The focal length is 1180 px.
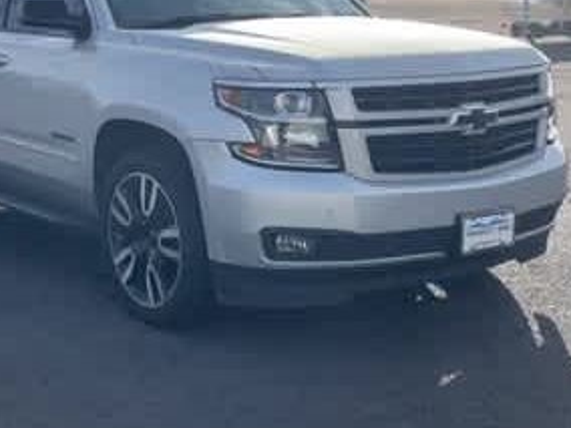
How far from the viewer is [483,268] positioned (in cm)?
564

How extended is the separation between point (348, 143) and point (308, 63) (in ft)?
1.34

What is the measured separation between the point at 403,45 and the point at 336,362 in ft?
4.99

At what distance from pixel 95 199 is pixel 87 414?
1733mm

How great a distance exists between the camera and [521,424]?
478 cm

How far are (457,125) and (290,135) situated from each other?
30.6 inches

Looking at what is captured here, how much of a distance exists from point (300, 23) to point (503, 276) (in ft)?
6.10

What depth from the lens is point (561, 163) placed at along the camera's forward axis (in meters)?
6.05

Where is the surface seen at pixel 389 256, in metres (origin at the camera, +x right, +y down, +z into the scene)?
(0.45, 0.18, 5.30)

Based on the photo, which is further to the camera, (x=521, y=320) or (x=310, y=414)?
(x=521, y=320)

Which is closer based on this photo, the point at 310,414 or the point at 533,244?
the point at 310,414

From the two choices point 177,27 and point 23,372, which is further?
point 177,27

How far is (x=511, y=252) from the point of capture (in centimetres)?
573

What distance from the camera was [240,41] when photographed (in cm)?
569

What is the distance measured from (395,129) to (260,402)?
4.41 ft

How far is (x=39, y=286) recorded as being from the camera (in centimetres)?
672

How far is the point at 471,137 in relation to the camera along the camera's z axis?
18.2ft

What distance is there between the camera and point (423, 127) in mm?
5401

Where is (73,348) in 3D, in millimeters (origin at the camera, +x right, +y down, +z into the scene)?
(-1010, 645, 5622)

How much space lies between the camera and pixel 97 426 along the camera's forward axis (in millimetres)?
4662

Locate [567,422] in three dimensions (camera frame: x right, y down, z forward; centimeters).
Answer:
(108, 80, 481)
